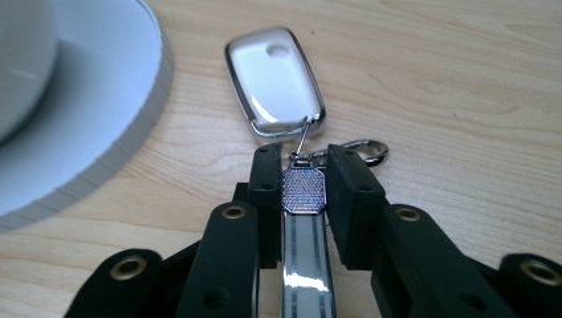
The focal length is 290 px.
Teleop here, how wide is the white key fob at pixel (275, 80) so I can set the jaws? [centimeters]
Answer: about 4.0 centimeters
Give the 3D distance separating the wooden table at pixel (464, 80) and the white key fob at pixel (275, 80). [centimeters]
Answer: about 10.4 centimeters
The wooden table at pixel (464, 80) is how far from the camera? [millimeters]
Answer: about 156 millimeters
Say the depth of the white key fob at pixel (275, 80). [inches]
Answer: about 5.8 inches
